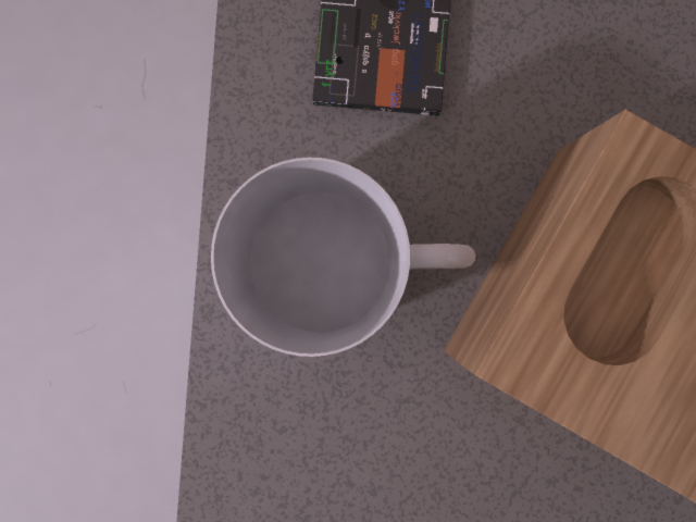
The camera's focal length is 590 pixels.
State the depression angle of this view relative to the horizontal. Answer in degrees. 88
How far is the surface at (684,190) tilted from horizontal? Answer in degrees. 90
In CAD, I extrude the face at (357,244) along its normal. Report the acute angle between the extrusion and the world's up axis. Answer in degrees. 0
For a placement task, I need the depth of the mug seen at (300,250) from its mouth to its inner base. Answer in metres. 0.076
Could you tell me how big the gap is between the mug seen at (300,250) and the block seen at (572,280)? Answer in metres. 0.017
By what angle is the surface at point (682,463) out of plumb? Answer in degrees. 90
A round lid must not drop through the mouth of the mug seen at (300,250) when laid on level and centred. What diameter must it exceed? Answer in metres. 0.076
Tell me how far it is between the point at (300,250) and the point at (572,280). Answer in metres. 0.137
